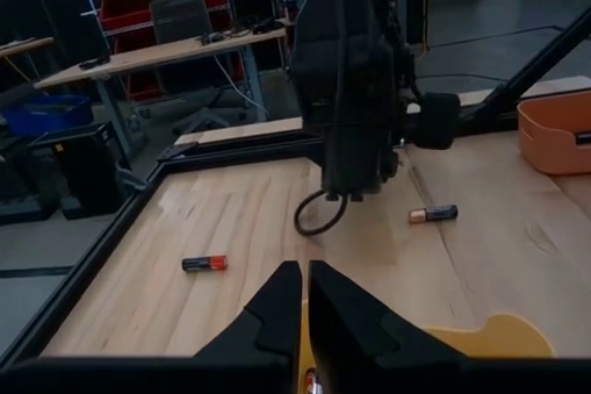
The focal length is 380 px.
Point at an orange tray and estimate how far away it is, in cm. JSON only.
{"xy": [567, 115], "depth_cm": 46.8}
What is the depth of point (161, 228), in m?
0.51
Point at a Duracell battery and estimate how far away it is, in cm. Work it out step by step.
Pixel: (432, 214)
Edge pixels: (408, 217), (458, 211)
Apparent size = √((458 - 408)² + (217 - 211)²) = 50 px
Physical size ≈ 5.1 cm
Distance from the camera = focal length × physical size / apparent size = 380 × 5.1 / 50 = 38.8 cm
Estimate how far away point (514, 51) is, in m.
3.22
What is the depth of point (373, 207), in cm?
44.8
